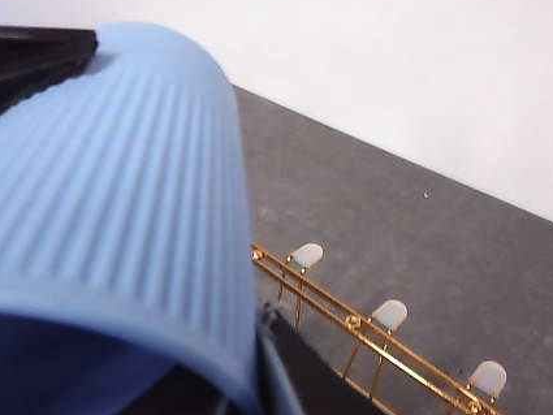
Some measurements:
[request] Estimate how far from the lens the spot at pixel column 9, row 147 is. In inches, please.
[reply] 5 in
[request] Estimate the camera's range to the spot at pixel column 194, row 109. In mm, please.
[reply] 143 mm
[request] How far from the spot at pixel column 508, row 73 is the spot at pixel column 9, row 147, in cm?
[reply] 68 cm
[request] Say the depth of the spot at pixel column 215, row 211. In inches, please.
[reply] 5 in
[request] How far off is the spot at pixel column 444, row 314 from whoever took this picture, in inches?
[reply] 25 in
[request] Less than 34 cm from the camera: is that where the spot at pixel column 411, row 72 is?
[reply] no
